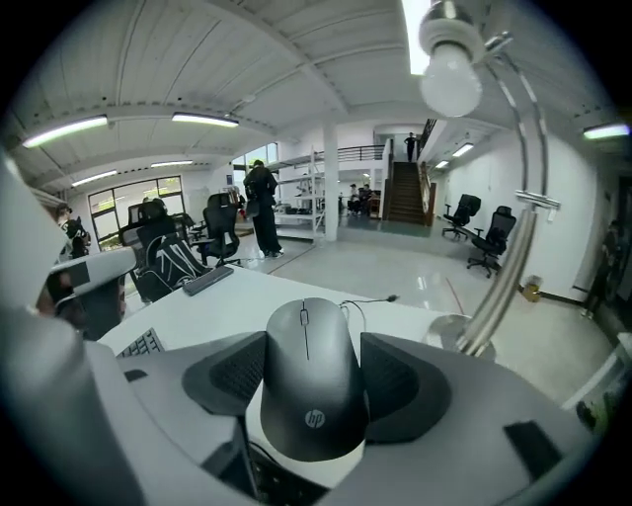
Input: Estimate the real-world distance between the surface at (x=215, y=147) and the surface at (x=281, y=128). Measure in m. Roughly is fine.
Output: Around 2.1 metres
Input: Guess how far the surface at (x=256, y=189) is from the lens. Measure in m. Roughly is fine.
Output: Around 2.1 metres
Input: Measure the straight-line distance from the surface at (x=333, y=150) to the surface at (x=374, y=287). Measure in m. Roughly is fine.
Output: Around 2.9 metres
